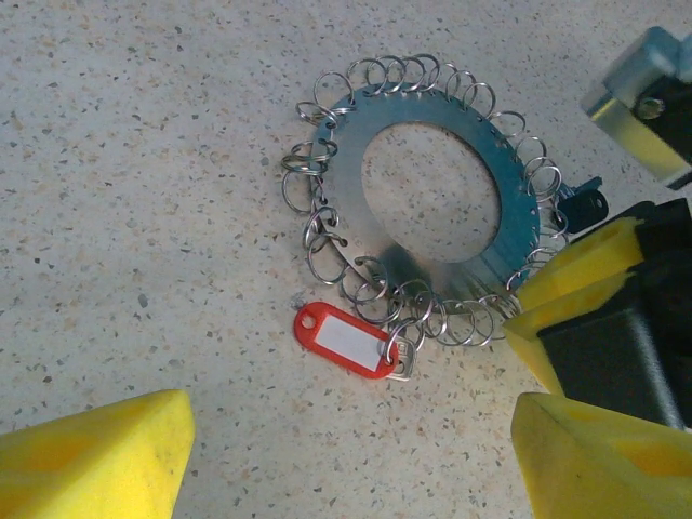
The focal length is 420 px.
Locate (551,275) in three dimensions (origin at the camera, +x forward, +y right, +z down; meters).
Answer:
(0.194, 0.096, 0.008)

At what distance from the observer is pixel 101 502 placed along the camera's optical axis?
0.206 ft

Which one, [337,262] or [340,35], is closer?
[337,262]

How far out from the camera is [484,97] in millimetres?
271

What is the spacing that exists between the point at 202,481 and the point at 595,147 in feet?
1.018

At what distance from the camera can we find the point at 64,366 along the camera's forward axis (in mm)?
153

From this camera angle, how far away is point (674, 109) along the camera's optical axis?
0.111 metres

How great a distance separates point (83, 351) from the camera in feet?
0.512

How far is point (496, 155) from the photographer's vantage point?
0.254 meters

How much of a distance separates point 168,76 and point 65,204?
8.0cm

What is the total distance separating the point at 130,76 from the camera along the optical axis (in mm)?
198

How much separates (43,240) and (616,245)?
0.758ft

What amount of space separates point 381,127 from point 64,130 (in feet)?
0.501

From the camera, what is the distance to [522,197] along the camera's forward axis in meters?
0.249

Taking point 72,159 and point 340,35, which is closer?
point 72,159

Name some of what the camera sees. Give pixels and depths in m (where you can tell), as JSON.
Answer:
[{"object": "keyring", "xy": [346, 162]}, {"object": "red-tagged key", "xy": [344, 341], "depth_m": 0.186}]

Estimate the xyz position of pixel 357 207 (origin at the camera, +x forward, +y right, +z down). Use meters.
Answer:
(0.213, 0.006, -0.026)

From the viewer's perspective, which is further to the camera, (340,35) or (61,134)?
(340,35)
